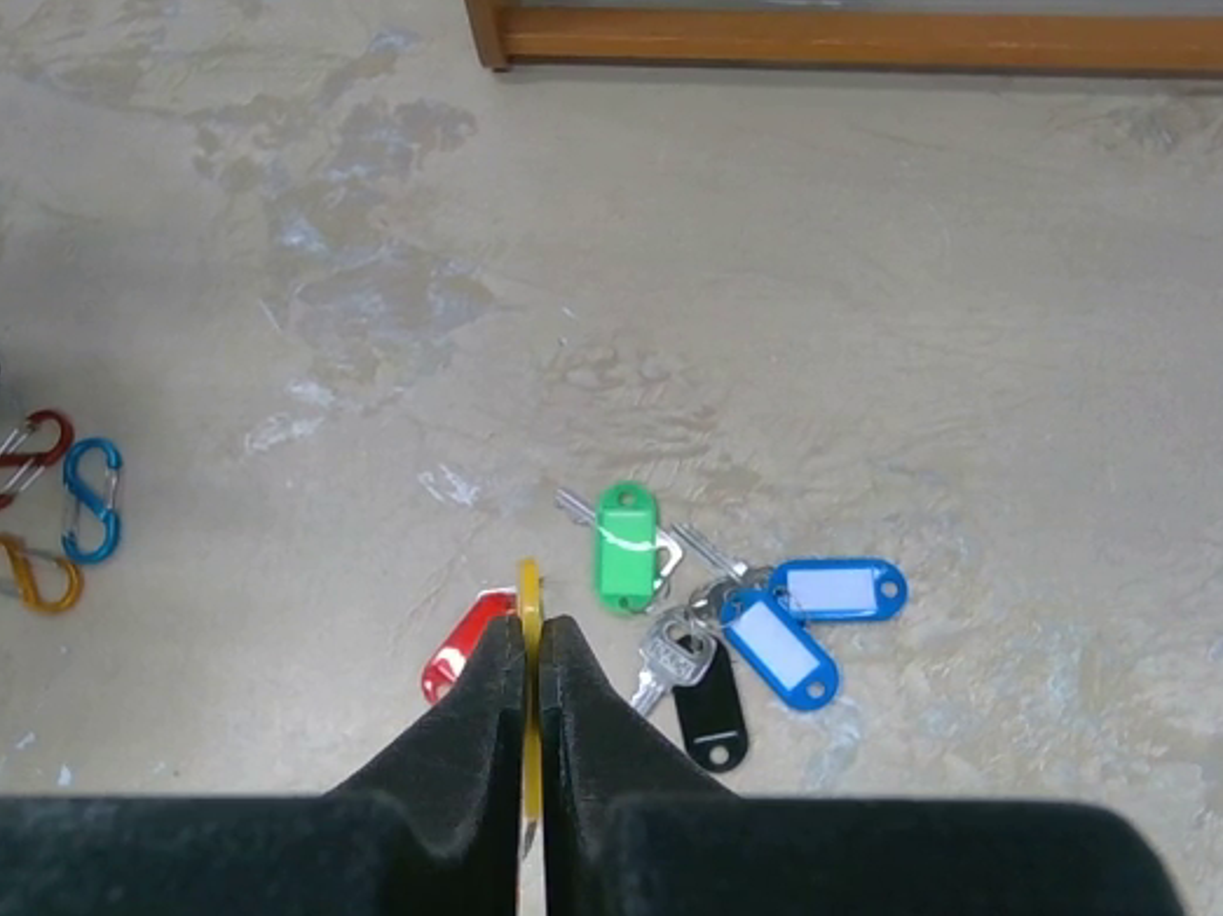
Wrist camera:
**Quick check: width of the green tag near (626,509), in cm?**
2.1 cm.

**What length does the green tag near (626,509) have, in cm?**
4.8 cm.

**distance camera the red clip near (26,467)
[cm]**
37.3 cm.

**Compute the depth of the green tag near (626,509) in camera coordinates. [cm]**
33.9 cm.

